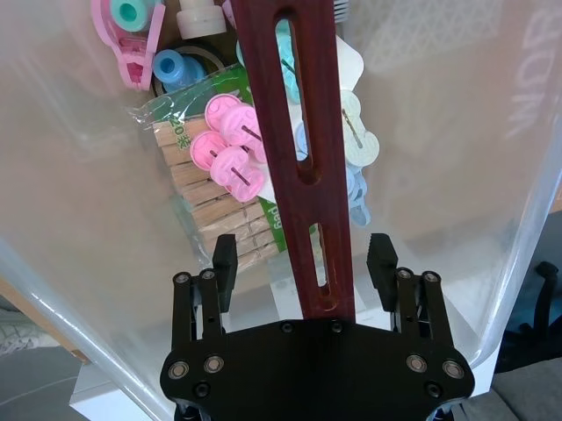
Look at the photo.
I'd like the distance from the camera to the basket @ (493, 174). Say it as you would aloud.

thirty-three centimetres

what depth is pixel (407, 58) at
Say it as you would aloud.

twenty-five centimetres

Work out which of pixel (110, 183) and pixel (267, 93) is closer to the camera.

pixel (267, 93)

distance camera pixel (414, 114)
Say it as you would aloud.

twenty-seven centimetres

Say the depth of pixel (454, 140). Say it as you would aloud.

thirty centimetres

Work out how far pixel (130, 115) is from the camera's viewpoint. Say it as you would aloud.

twenty-two centimetres

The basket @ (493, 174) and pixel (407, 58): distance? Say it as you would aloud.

sixteen centimetres

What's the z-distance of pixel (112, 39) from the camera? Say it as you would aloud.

eighteen centimetres

